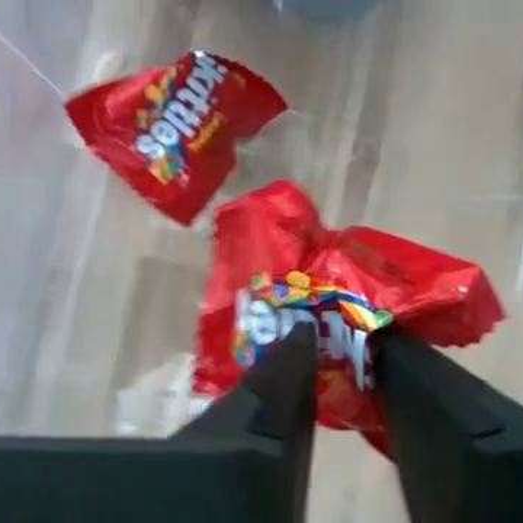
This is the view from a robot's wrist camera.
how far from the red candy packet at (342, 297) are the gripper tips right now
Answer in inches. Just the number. 0.7
